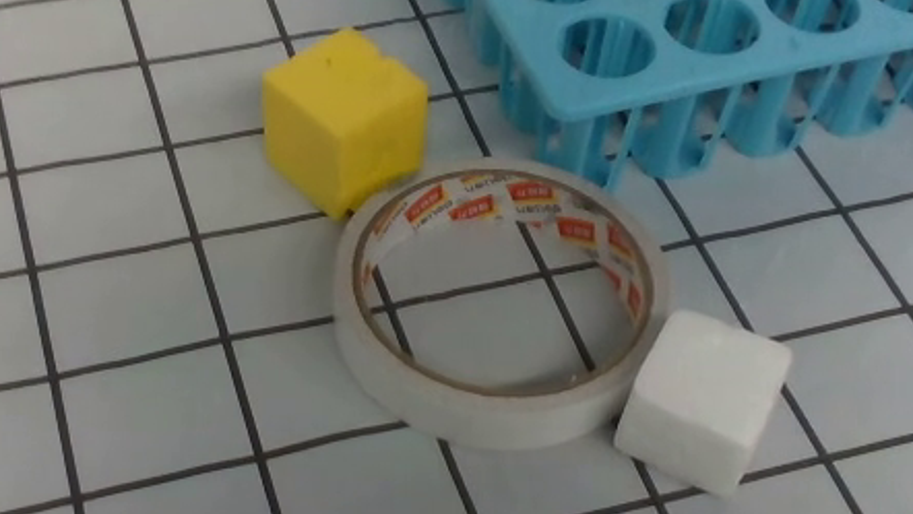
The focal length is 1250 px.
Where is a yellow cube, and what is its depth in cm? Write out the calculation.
Position in the image: (345, 108)
Edges: (274, 163), (413, 75)
Span in pixels = √((413 - 274)² + (163 - 75)²) = 165 px
Physical span ≈ 5.3 cm
Depth = focal length × physical span / span in pixels = 1250 × 5.3 / 165 = 40.2 cm
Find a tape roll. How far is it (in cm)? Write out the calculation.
Position in the image: (552, 201)
Edges: (335, 304), (668, 304)
Span in pixels = 668 - 335 = 333 px
Physical span ≈ 9.4 cm
Depth = focal length × physical span / span in pixels = 1250 × 9.4 / 333 = 35.3 cm
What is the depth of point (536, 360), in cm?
36.7
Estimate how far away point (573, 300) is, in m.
0.381
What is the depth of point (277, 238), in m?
0.393
